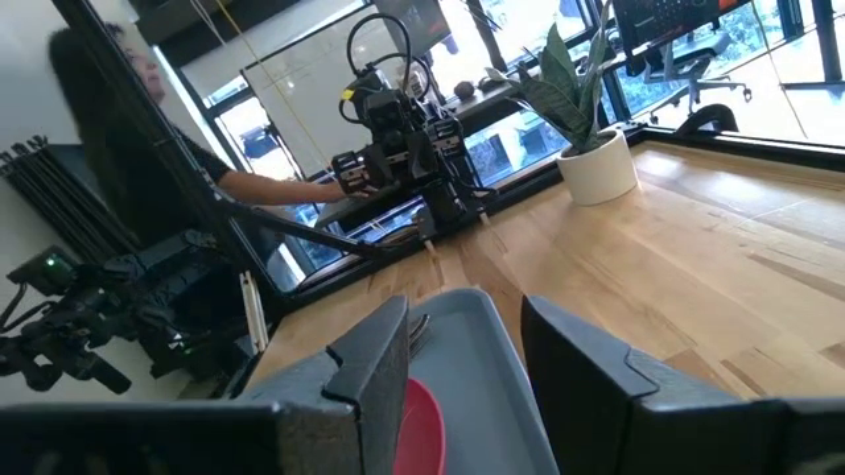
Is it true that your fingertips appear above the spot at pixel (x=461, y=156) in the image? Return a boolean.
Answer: False
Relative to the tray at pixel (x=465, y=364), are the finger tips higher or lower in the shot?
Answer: Higher
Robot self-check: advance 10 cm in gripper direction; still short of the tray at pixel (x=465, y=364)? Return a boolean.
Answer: True
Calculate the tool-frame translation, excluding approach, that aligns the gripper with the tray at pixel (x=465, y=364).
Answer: Right: 2.2 cm, down: 20.3 cm
